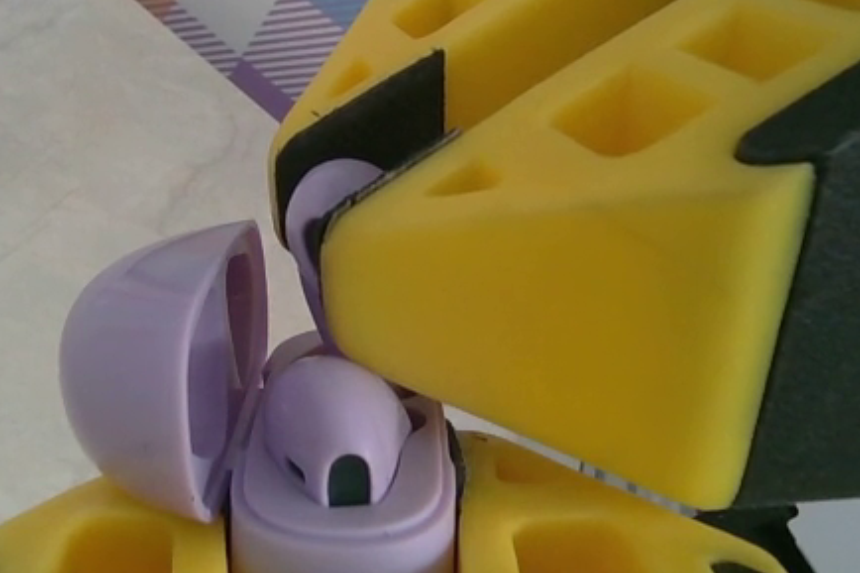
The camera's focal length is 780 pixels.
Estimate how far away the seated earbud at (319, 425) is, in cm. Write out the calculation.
Actual size ≈ 1.3 cm
Edge pixels: (264, 402), (397, 459)
Apparent size = √((397 - 264)² + (459 - 402)²) = 145 px
Depth = focal length · actual size / apparent size = 780 · 1.3 / 145 = 7.0 cm
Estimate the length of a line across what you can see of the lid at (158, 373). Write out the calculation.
Actual size ≈ 2.5 cm
Edge pixels: (136, 494), (184, 236)
Apparent size = √((184 - 136)² + (494 - 236)²) = 262 px
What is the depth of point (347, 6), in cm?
71.1
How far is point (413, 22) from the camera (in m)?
0.097
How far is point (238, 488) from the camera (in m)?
0.065
